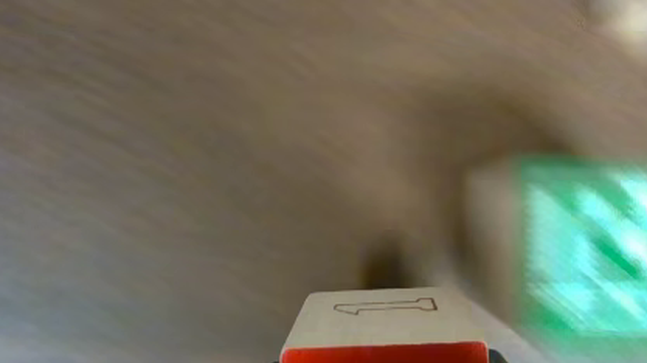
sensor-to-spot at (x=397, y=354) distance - 0.070 meters
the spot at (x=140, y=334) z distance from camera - 0.120 meters
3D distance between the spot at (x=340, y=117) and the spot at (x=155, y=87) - 0.044 meters
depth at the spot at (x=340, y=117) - 0.122 meters
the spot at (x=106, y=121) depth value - 0.126 meters
